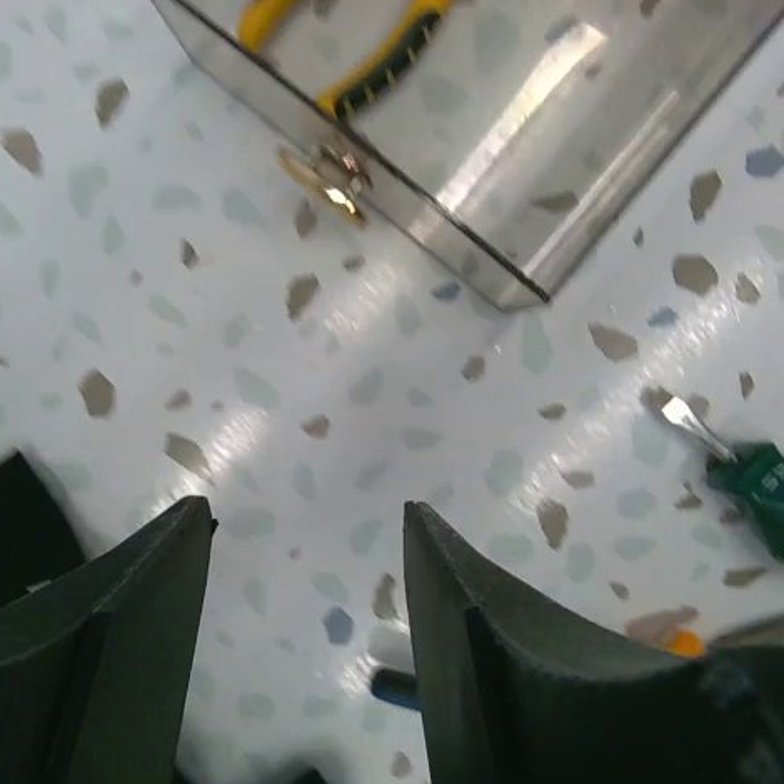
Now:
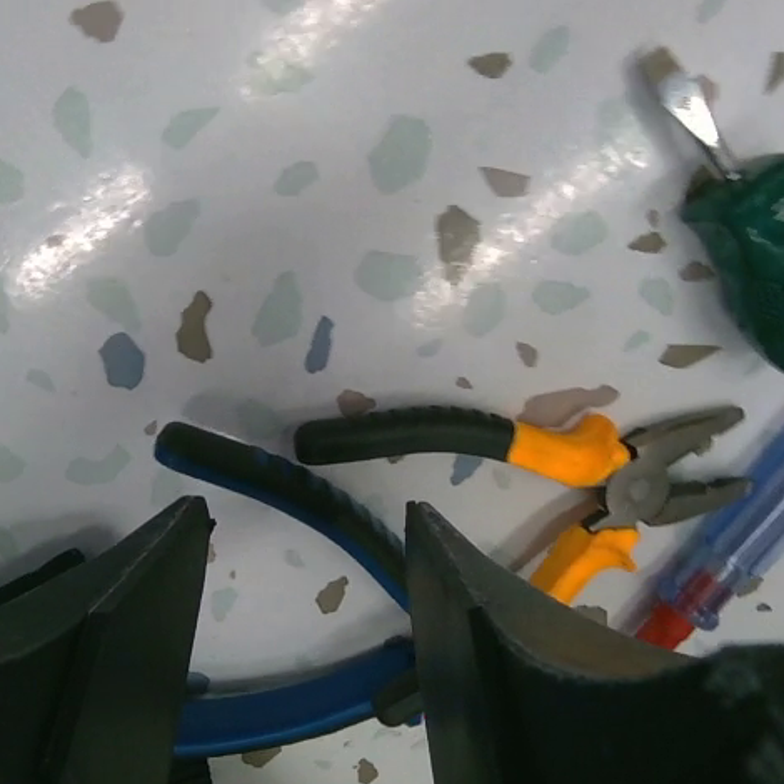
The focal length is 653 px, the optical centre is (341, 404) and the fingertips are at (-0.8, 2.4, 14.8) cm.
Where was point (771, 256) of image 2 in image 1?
[774, 508]
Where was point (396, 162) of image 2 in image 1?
[502, 477]
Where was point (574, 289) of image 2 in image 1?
[644, 540]
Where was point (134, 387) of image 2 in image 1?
[347, 644]
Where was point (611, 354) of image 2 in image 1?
[683, 582]
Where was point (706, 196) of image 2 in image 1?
[717, 472]
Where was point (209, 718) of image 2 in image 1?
out of view
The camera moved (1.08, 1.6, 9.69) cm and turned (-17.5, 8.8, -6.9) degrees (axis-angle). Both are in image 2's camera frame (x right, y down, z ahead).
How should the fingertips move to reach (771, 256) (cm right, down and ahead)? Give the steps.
Match in image 1: (774, 508)
Lens distortion: small
Corrected for the turn = (774, 508) rotated by (17.5, -8.8, 6.9) degrees = (635, 348)
Shift in x = 635 - 771 = -136 px
Pixels from centre = 635 - 341 = 294 px
Depth = (focal length · move right - pixels from centre · move ahead) / shift = (653 · 1.08 - 294 · 9.69) / (-136) = (705.24 - 2848.86) / (-136) = -2143.62 / (-136) = 15.8 cm
Right of the camera ≈ 10.6 cm
Down from the camera ≈ -3.6 cm
From the fingertips = (right, down, depth) - fingertips = (10.6, -3.6, 15.8) - (-0.8, 2.4, 14.8) = (11.4, -6.0, 1.0) cm
If I closed now, would that point be between the fingertips? no
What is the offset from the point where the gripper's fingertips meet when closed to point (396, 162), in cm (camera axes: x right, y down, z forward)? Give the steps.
Match in image 1: (502, 477)
Lens distortion: small
Corrected for the turn = (502, 477) rotated by (17.5, -8.8, 6.9) degrees = (401, 289)
Shift in y = 289 - 162 = 127 px
Pixels from centre = 289 - 404 = -115 px
Depth = (focal length · move down - pixels from centre · move ahead) / shift = (653 · 1.6 - (-115) · 9.69) / 127 = (1044.8 - (-1114.35)) / 127 = 2159.15 / 127 = 17.0 cm
Right of the camera = (x - centre x) · depth / focal length = (396 - 341) · 17.0 / 653 = 1.4 cm
Down from the camera = (y - centre y) · depth / focal length = (162 - 404) · 17.0 / 653 = -6.3 cm
From the fingertips = (right, down, depth) - fingertips = (1.4, -6.3, 17.0) - (-0.8, 2.4, 14.8) = (2.2, -8.7, 2.2) cm
If I closed now, would that point be between the fingertips? no
